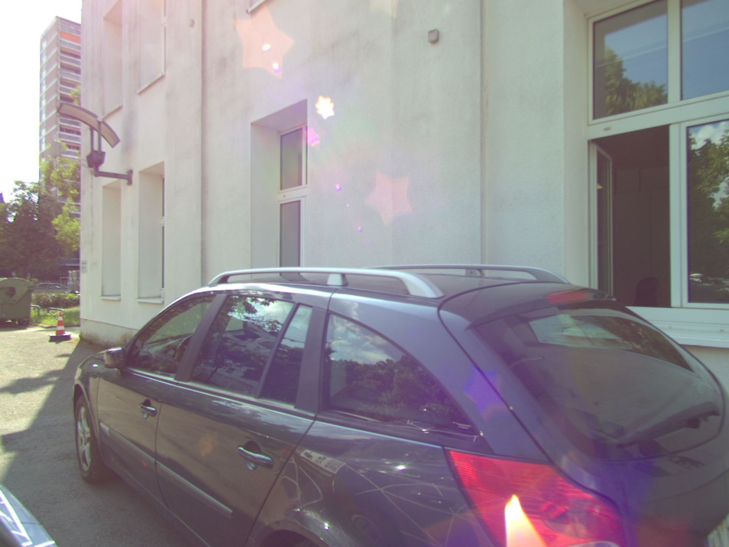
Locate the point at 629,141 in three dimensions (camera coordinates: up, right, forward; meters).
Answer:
(0.79, 1.64, 2.86)

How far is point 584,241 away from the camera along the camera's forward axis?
3.02m

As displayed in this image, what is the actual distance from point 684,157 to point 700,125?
7.2 inches

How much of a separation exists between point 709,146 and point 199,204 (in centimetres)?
741

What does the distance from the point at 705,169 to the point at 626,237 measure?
0.54 m

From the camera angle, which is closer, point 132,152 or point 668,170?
point 668,170

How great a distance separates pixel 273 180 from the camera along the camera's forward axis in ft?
18.7

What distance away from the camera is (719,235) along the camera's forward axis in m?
2.58

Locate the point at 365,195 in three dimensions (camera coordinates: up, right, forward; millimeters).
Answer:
(828, 15, 5144)

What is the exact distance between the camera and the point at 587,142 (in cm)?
300

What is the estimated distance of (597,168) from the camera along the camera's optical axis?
9.62ft

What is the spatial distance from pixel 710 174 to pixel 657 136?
37cm

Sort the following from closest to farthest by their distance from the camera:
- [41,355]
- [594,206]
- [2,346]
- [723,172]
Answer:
[723,172]
[594,206]
[41,355]
[2,346]

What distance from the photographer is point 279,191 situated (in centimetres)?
564

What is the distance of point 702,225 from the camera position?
2.64 m

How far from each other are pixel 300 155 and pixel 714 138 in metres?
3.88

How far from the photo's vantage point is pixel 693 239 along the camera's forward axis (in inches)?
105

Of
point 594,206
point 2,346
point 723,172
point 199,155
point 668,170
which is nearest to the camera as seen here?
point 723,172

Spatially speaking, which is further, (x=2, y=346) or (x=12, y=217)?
(x=12, y=217)

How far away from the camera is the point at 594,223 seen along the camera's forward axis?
9.74ft

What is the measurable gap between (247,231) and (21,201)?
2307 inches

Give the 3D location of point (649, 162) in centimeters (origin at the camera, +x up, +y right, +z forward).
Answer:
(66, 175, 283)

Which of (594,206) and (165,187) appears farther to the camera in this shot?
(165,187)
